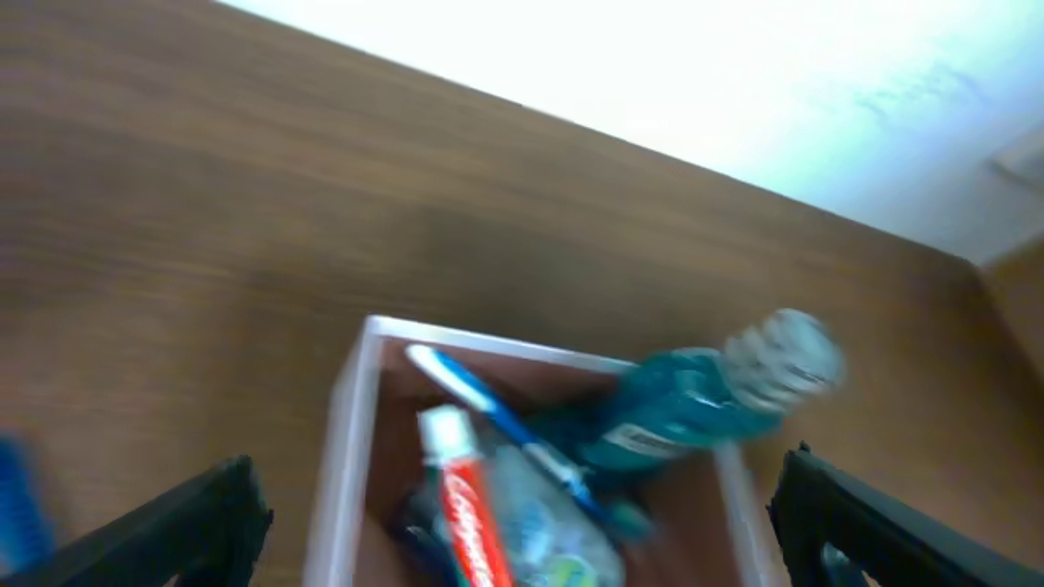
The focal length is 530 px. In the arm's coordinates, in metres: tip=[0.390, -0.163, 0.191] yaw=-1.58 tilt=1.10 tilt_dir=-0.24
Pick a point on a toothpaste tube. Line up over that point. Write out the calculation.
Toothpaste tube: at (447, 434)
Going straight down, the gripper lands at: (338, 582)
Offset right in the image ≈ 0.020 m
Offset up in the image ≈ 0.046 m
Image right, in the arm's axes = (cos(yaw), sin(yaw)) = (cos(-1.58), sin(-1.58)) = (-0.009, -1.000)
Image up, in the arm's axes = (-sin(yaw), cos(yaw)) = (1.000, -0.009)
Move = offset right × image right + offset up × image up = 0.020 × (-0.009, -1.000) + 0.046 × (1.000, -0.009) = (0.046, -0.020) m
Target = tip + move = (0.390, -0.163) + (0.046, -0.020) = (0.436, -0.183) m
Distance to move = √(0.046² + (-0.020)²) = 0.050 m
Already lined up (within 0.02 m)? 0.050 ≥ 0.02, so no
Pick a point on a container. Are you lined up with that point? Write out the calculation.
Container: at (705, 551)
Going straight down, the gripper lands at: (338, 582)
Offset right in the image ≈ 0.174 m
Offset up in the image ≈ 0.019 m
Image right, in the arm's axes = (cos(yaw), sin(yaw)) = (cos(-1.58), sin(-1.58)) = (-0.009, -1.000)
Image up, in the arm's axes = (-sin(yaw), cos(yaw)) = (1.000, -0.009)
Move = offset right × image right + offset up × image up = 0.174 × (-0.009, -1.000) + 0.019 × (1.000, -0.009) = (0.017, -0.174) m
Target = tip + move = (0.390, -0.163) + (0.017, -0.174) = (0.407, -0.337) m
Distance to move = √(0.017² + (-0.174)²) = 0.175 m
Lined up (within 0.02 m)? 0.175 ≥ 0.02, so no
